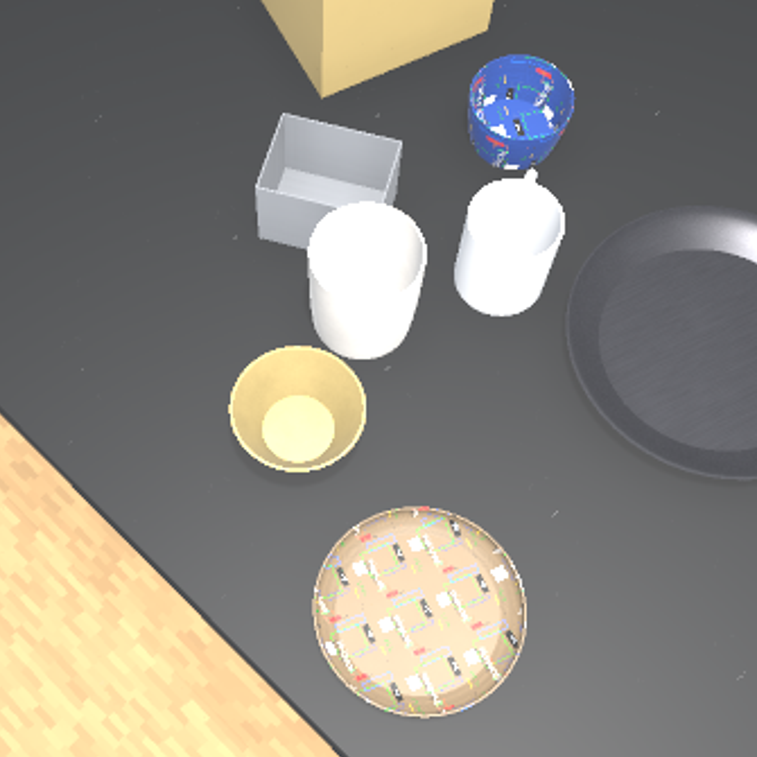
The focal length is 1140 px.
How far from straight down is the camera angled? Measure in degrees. 25 degrees
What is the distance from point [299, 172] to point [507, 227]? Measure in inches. 8.4 in
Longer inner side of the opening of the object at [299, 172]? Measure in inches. 4.4 in
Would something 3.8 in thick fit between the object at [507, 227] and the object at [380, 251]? no
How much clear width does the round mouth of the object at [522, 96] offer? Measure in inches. 3.9 in
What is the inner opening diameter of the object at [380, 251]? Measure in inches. 3.7 in
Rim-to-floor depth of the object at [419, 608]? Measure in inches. 0.6 in
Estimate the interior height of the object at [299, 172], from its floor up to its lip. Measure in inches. 3.2 in
